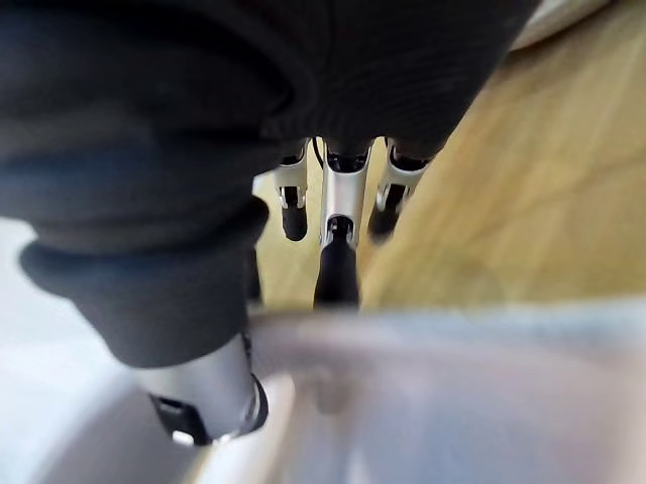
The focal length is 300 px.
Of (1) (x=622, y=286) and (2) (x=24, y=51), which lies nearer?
(2) (x=24, y=51)

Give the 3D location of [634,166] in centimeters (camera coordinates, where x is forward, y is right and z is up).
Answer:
(9.6, 10.3, 2.8)

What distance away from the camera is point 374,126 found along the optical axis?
2.80 inches

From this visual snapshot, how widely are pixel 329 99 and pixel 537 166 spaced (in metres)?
0.10

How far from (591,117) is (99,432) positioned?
0.23 metres

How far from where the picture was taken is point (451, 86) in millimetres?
62

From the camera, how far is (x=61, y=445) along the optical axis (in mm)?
134

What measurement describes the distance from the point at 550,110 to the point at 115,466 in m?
0.23

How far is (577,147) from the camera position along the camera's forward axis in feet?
0.36

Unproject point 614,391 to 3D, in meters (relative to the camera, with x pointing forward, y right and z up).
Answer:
(0.085, 0.085, -0.039)

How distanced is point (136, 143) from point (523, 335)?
122 mm

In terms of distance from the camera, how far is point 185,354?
0.06 m

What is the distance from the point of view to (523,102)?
0.13m

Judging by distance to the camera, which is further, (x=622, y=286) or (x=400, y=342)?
(x=400, y=342)

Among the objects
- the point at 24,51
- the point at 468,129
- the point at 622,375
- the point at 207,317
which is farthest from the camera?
the point at 468,129

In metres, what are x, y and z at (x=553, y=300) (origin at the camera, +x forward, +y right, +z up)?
(0.101, 0.079, -0.015)

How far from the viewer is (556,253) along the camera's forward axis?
103 millimetres

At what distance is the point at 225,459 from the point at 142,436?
0.04 m

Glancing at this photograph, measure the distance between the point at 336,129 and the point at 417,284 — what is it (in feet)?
0.30

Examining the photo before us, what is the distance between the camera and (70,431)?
0.445 feet

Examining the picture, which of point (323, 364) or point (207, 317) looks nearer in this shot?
point (207, 317)

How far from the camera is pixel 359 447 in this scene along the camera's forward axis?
0.13 metres

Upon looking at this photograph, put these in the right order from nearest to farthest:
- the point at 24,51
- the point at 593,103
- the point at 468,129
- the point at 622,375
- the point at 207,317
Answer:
the point at 24,51 < the point at 207,317 < the point at 622,375 < the point at 593,103 < the point at 468,129
